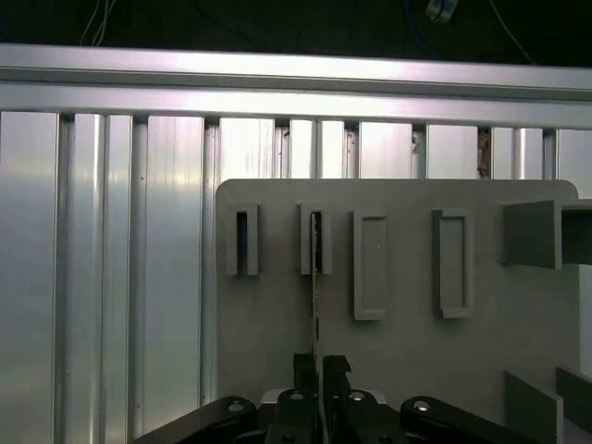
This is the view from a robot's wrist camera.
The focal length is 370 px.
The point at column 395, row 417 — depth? 9.9 cm
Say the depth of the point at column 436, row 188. 20.5 cm
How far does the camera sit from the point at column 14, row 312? 19.8 cm
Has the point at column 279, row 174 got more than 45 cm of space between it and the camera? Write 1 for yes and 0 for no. 0
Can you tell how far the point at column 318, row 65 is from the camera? 20.9 cm
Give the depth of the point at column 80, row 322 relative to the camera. 20.1 cm
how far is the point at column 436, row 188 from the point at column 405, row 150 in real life 2.8 cm
